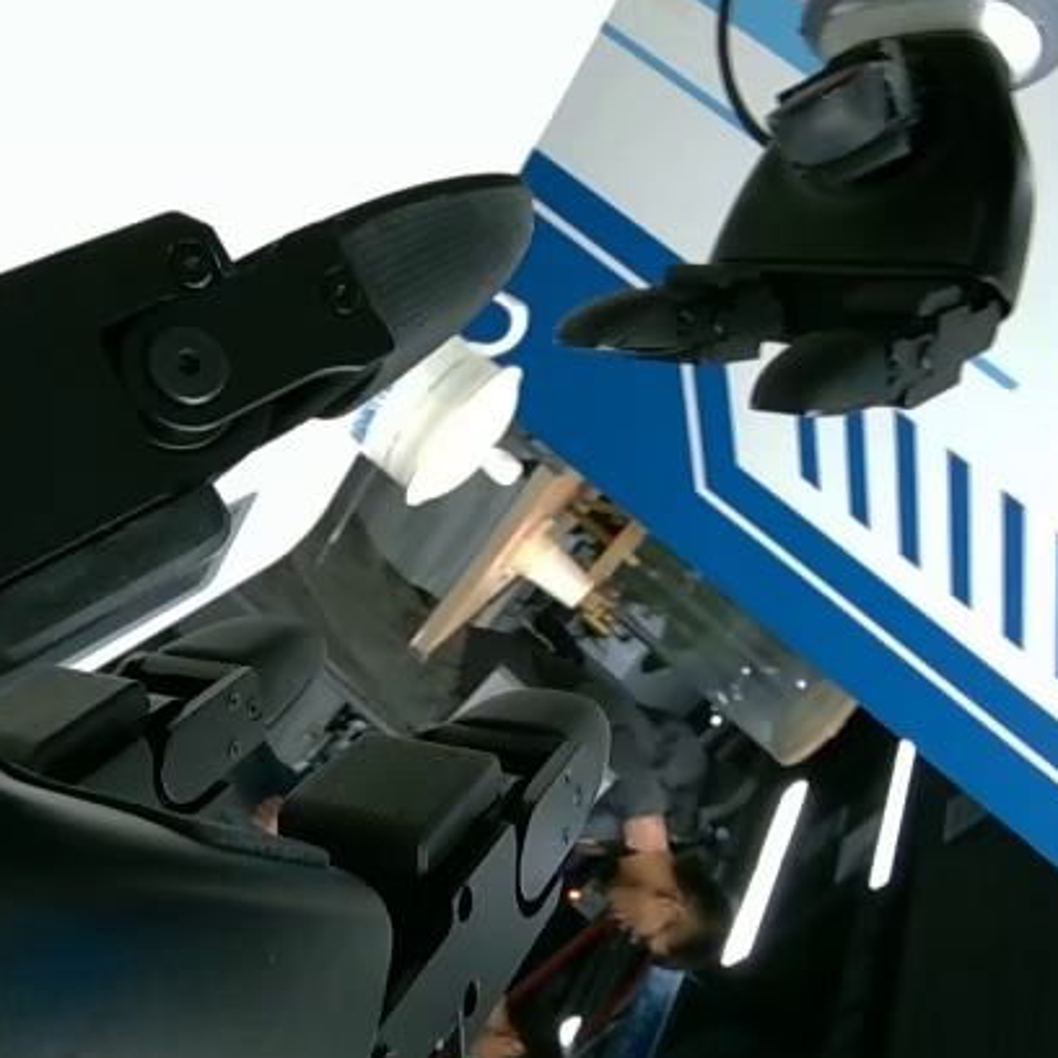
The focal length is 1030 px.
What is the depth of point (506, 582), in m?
1.52
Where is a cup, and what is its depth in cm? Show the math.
Position in the image: (465, 421)
Opposite edges: (393, 477), (519, 382)
Size in pixels = sqrt((519 - 393)**2 + (477 - 382)**2) = 158 px
Actual size ~ 8.7 cm
Distance from the camera = focal length * actual size / size in pixels = 1030 * 8.7 / 158 = 56.7 cm
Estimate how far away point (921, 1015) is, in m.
3.60
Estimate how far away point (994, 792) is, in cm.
112.1
